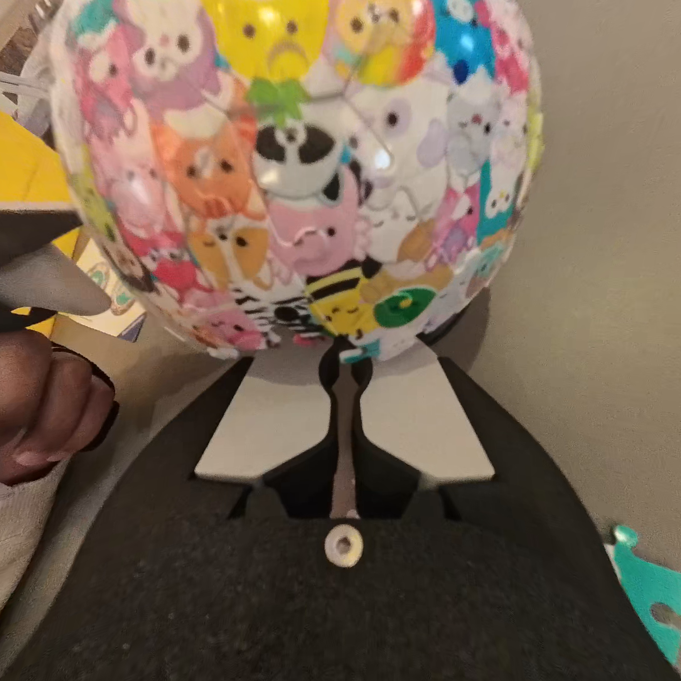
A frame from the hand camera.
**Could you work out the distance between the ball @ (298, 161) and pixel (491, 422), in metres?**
0.069 metres

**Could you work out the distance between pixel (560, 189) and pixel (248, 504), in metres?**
0.166 metres

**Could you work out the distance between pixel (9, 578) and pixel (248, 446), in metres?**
0.283 metres

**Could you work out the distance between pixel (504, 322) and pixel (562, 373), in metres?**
0.029 metres

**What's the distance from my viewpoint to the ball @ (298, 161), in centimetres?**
4.6 centimetres

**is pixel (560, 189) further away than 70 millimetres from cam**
Yes

